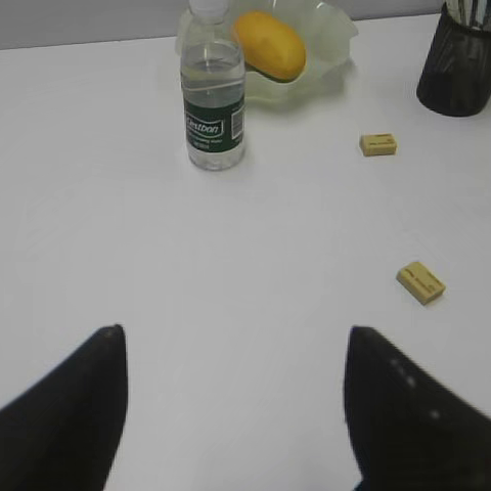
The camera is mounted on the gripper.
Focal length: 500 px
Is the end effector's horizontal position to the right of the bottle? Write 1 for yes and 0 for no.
1
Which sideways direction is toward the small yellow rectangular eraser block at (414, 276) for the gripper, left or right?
right
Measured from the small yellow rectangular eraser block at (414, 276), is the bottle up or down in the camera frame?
up
